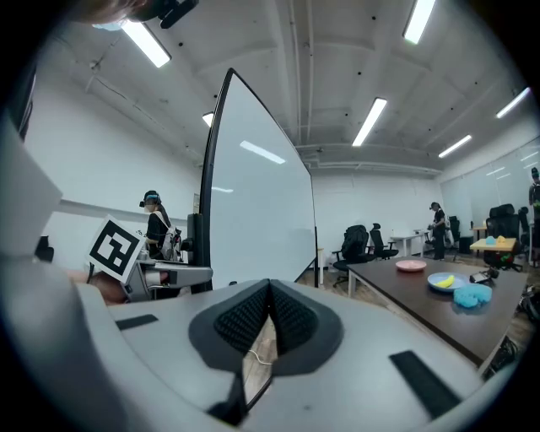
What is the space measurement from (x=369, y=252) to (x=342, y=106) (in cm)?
339.3

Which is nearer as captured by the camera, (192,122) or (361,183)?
(192,122)

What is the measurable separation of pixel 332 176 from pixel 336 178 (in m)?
0.11

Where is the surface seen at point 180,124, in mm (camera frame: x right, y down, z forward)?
(-1887, -1896, 1946)

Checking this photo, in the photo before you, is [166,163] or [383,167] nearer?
[166,163]

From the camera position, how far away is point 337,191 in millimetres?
3298

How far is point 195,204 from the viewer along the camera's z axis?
3.07 metres

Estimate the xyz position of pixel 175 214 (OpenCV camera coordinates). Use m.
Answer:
(-2.178, -0.034, 2.470)

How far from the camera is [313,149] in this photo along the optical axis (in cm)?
294.9

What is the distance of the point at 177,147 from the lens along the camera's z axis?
2294 mm

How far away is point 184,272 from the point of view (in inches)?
5.85

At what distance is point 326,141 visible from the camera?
3.09 meters

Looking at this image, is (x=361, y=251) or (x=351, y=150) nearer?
(x=361, y=251)

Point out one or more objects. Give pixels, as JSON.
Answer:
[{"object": "whiteboard", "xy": [257, 195]}]

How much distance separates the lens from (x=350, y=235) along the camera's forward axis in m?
2.19

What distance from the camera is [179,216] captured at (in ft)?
8.48

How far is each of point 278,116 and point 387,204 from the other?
3.78 meters

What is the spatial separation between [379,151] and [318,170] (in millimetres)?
2161
